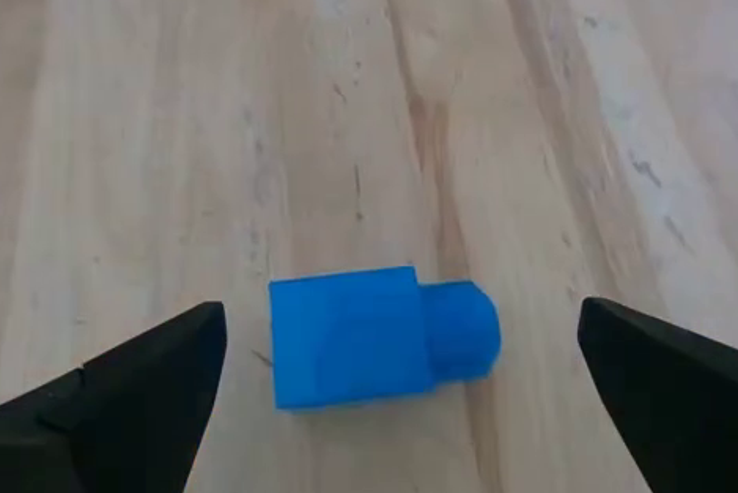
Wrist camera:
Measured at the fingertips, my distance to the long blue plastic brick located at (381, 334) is 0.023 metres.
